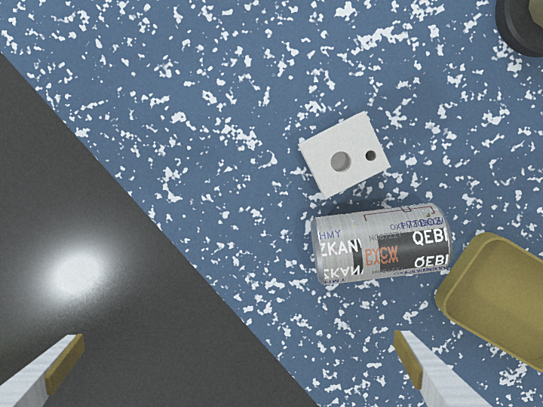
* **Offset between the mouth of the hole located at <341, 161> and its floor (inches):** 0.5 inches
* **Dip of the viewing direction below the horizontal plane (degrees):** 81 deg
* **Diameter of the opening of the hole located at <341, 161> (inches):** 0.8 inches
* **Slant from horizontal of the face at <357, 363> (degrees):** 0 deg
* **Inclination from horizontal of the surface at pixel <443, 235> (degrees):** 16 deg
